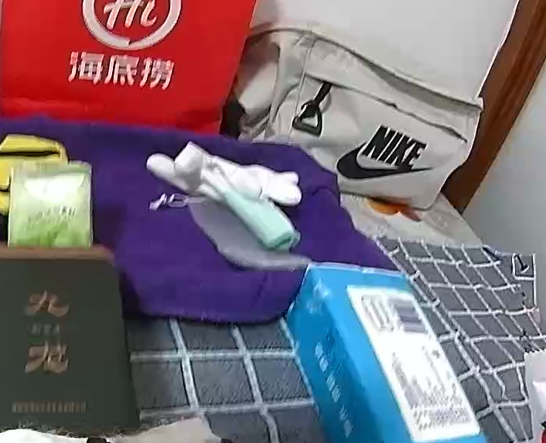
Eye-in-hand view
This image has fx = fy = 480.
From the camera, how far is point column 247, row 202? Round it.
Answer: Around 0.39 metres.
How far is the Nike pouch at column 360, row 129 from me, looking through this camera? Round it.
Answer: Depth: 0.53 metres.
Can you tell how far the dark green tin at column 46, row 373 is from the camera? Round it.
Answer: Roughly 0.17 metres.
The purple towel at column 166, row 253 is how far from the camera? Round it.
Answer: Estimated at 0.34 metres.
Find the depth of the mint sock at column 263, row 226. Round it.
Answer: The depth is 0.38 metres.
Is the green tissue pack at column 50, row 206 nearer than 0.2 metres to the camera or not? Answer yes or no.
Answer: no
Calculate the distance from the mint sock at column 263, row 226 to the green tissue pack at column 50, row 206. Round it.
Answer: Just about 0.16 metres.
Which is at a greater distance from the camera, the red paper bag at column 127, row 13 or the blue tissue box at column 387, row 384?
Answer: The red paper bag is more distant.
